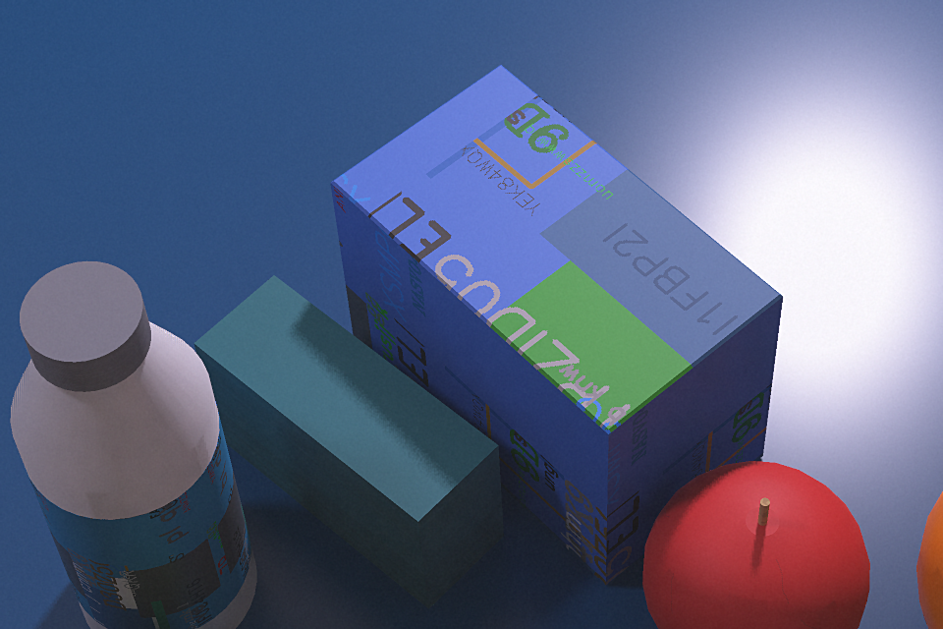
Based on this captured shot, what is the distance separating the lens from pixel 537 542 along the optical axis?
2.120ft

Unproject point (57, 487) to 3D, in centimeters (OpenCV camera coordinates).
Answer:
(-10.5, 4.4, 55.5)

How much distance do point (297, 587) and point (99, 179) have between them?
0.563ft

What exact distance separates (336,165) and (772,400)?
0.168m

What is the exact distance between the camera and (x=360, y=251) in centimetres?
63.5

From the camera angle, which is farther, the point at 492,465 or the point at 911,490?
the point at 911,490

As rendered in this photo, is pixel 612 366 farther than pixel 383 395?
No

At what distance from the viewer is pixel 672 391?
1.905ft

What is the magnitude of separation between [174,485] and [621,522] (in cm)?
13.0

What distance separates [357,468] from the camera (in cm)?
60.4

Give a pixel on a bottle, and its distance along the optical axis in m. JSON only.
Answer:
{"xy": [129, 458], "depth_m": 0.547}

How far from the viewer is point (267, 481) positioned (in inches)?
26.08

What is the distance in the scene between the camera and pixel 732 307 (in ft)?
1.936

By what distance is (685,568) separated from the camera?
1.915ft

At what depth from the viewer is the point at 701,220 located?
71.3 cm

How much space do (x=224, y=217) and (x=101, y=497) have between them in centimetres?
18.6

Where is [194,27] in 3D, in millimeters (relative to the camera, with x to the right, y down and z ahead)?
(-97, -101, 772)

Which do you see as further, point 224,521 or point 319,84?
point 319,84
